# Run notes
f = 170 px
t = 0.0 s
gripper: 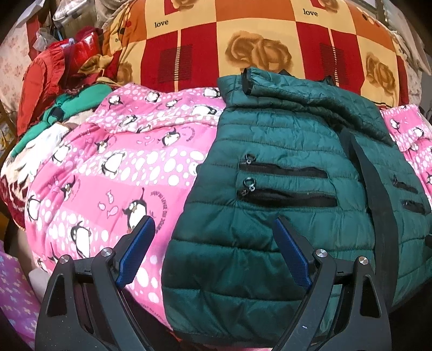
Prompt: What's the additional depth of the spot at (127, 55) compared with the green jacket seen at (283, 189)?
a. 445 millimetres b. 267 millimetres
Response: b. 267 millimetres

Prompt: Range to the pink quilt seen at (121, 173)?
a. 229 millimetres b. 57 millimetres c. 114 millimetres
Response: a. 229 millimetres

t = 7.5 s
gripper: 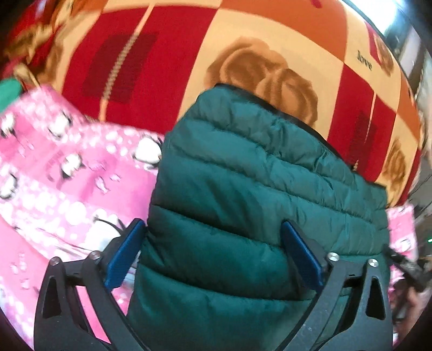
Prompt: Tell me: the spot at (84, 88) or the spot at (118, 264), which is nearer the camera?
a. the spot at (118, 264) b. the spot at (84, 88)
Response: a. the spot at (118, 264)

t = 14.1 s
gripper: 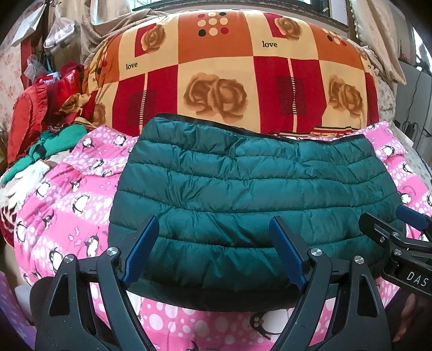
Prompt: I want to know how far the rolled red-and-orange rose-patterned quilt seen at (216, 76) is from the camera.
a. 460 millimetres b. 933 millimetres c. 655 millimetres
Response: a. 460 millimetres

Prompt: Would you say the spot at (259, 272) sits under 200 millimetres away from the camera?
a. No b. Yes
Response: b. Yes

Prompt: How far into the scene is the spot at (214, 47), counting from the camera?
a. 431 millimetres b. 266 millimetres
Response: a. 431 millimetres

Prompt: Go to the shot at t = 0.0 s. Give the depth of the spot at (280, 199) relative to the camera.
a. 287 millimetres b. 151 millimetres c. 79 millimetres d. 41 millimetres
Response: b. 151 millimetres

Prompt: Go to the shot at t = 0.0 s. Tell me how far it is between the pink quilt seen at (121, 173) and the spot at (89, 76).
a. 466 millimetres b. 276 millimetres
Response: a. 466 millimetres

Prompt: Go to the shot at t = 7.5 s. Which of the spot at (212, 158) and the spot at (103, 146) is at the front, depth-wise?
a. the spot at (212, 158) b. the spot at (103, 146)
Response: a. the spot at (212, 158)

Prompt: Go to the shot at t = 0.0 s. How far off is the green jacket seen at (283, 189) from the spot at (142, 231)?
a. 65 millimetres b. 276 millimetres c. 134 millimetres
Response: c. 134 millimetres

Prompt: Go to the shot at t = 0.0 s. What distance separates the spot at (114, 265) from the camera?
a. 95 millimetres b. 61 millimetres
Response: b. 61 millimetres

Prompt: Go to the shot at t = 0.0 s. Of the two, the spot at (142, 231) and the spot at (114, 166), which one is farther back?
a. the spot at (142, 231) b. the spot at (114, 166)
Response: b. the spot at (114, 166)

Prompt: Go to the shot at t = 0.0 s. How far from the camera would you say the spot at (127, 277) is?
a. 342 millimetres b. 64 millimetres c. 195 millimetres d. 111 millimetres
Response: b. 64 millimetres

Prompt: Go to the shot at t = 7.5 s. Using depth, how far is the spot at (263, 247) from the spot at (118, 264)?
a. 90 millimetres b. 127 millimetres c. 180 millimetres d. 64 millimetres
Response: a. 90 millimetres

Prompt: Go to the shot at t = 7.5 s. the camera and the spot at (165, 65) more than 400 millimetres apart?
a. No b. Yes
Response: a. No

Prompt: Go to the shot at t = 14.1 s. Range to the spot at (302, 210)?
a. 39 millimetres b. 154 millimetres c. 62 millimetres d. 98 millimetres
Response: b. 154 millimetres

